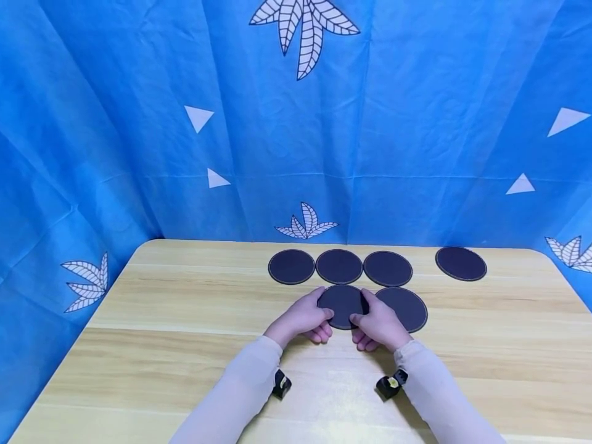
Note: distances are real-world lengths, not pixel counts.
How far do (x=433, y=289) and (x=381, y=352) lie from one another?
19.7 cm

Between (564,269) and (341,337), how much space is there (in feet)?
1.831

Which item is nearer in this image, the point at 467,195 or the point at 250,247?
the point at 467,195

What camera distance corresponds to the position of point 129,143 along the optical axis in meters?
0.578

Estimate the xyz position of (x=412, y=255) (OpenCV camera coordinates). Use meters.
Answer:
(0.279, 0.089, 0.694)

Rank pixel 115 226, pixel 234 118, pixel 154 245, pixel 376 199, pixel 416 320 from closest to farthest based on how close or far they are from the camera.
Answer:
1. pixel 234 118
2. pixel 416 320
3. pixel 376 199
4. pixel 115 226
5. pixel 154 245

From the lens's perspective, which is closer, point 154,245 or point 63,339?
point 63,339

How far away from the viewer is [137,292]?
65.5 cm

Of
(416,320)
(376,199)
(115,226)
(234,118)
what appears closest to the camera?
(234,118)

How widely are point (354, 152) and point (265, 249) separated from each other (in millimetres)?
346

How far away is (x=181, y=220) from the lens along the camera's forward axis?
0.730 m

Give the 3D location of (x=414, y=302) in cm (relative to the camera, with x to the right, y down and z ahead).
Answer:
(24.5, 18.6, 60.0)

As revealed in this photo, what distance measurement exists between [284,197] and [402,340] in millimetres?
380

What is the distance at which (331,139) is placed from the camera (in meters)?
0.539

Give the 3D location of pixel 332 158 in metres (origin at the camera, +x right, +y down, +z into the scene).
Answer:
(0.072, -0.137, 0.568)

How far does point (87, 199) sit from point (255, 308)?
0.430 metres

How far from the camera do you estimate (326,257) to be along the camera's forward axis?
2.317ft

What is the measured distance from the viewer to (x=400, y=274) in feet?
2.143

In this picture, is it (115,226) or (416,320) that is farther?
(115,226)

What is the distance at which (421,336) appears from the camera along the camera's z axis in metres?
0.545

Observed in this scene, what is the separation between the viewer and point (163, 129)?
552 mm

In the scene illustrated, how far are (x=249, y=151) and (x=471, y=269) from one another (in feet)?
1.868

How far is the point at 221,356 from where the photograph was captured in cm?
52.8
